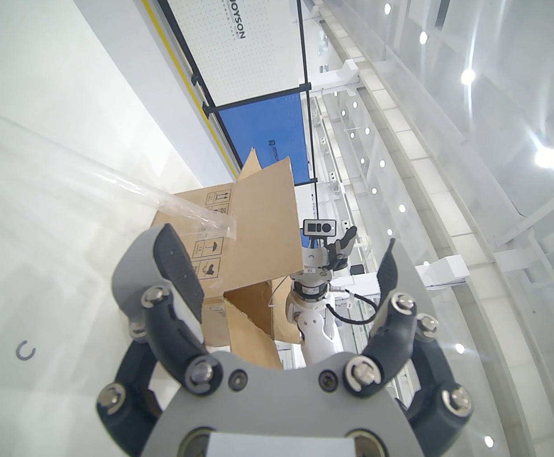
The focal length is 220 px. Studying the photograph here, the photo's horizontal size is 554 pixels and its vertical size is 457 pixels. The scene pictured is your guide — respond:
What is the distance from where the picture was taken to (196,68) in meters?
2.047

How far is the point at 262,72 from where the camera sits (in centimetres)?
209.7

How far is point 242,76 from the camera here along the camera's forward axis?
2.129 meters

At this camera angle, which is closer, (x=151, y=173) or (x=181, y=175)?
(x=151, y=173)

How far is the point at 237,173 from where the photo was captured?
319.1 cm

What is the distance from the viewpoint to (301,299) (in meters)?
0.388

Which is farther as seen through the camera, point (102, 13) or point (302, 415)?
point (102, 13)

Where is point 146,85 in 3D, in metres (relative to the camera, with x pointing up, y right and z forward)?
(0.972, -0.891, 1.423)

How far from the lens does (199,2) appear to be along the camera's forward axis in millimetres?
1606

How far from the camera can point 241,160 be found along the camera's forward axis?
3056mm

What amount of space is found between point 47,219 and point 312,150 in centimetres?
303.8

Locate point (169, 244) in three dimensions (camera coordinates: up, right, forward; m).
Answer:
(-0.008, -0.050, 0.099)

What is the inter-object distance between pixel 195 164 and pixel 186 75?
35.33 inches

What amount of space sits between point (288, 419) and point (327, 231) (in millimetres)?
381

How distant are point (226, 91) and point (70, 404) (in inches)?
103.58

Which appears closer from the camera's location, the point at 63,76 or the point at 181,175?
the point at 63,76

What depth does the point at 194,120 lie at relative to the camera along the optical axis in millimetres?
2075

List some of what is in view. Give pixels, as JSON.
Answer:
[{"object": "box", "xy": [260, 208]}, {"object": "small open ring", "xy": [25, 351]}]
